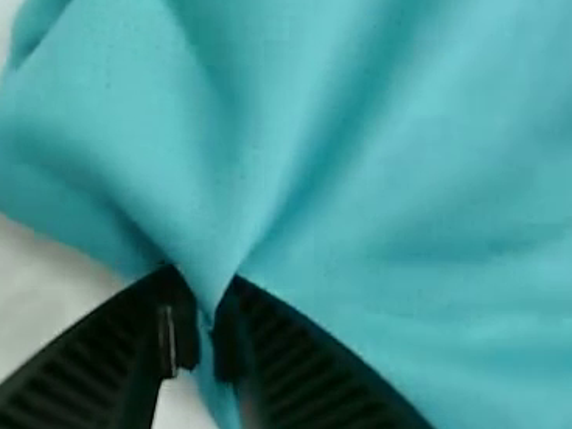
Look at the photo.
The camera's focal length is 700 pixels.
> From the camera's viewpoint, is the teal shirt at (x=442, y=114) closer in than pixel (x=27, y=81)?
no
> Which sits closer to the camera, pixel (x=501, y=207) or pixel (x=62, y=131), in this frame?
pixel (x=62, y=131)
> Judging from the image, how far is pixel (x=160, y=373) from the teal shirt at (x=442, y=114)?
roughly 7.1cm
> If you measured straight from pixel (x=501, y=207) to pixel (x=62, y=131) with a ruler, what would you get?
roughly 8.9cm
> does pixel (x=52, y=56) sit further than 30cm away from the lens
no
> I'm trying to figure out how much farther back pixel (x=440, y=84) is than pixel (x=364, y=400). Any idea?
roughly 4.0cm
> What is the distance between the camera and pixel (x=160, y=373)?
roughly 11.7cm
